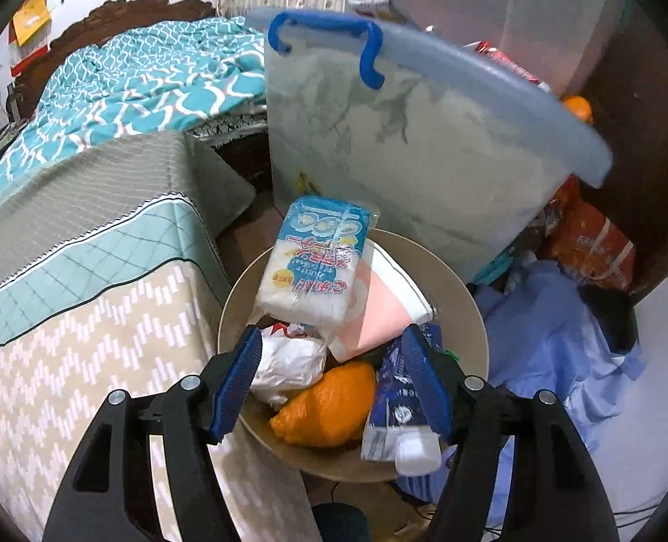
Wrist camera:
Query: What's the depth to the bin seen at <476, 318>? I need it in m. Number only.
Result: 0.226
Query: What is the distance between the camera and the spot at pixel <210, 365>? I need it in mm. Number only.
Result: 84
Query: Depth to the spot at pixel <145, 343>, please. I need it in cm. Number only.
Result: 15.1
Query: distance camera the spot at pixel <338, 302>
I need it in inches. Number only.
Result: 7.2
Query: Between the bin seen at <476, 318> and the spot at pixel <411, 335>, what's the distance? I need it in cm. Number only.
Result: 16.0
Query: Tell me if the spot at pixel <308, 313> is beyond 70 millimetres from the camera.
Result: yes
